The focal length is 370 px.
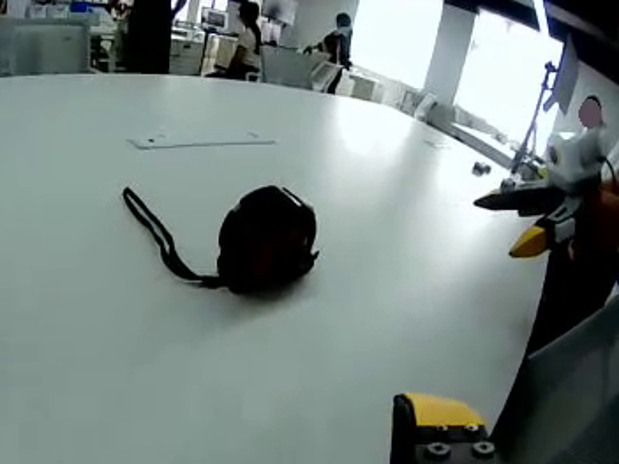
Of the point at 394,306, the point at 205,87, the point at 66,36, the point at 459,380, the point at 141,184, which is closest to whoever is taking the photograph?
the point at 459,380

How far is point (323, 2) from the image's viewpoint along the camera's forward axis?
20.512ft

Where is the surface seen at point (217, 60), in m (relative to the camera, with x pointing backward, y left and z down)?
(-4.084, 1.004, -2.077)

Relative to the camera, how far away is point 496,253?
64.3 cm

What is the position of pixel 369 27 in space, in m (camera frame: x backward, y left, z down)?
(-5.830, -1.281, -3.490)

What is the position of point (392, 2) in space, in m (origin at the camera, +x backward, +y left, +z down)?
(-5.395, -1.690, -3.755)

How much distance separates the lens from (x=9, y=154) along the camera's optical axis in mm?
372

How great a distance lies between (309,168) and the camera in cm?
66.3

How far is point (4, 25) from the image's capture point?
977 millimetres

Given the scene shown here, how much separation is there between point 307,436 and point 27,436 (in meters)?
0.17

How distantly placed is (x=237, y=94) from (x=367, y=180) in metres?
0.59

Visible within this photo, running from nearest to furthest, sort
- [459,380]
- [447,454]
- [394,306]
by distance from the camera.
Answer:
[447,454]
[459,380]
[394,306]

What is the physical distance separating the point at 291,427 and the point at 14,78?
104.3cm

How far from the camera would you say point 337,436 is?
228 mm

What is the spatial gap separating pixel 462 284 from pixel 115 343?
431 millimetres

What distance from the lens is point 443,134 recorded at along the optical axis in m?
1.97

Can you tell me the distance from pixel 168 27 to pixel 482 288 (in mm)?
3087

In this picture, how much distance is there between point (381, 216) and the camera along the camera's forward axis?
58.2 cm

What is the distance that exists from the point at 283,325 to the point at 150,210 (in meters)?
0.20

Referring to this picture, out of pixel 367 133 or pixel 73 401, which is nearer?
pixel 73 401

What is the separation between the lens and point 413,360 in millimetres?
319

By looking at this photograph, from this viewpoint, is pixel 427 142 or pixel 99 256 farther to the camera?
pixel 427 142

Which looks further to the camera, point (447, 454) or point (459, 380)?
point (459, 380)
